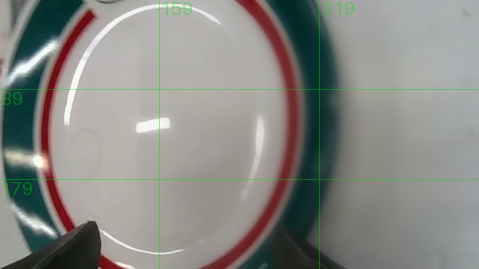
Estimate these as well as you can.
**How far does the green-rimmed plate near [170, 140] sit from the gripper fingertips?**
around 7.1 cm

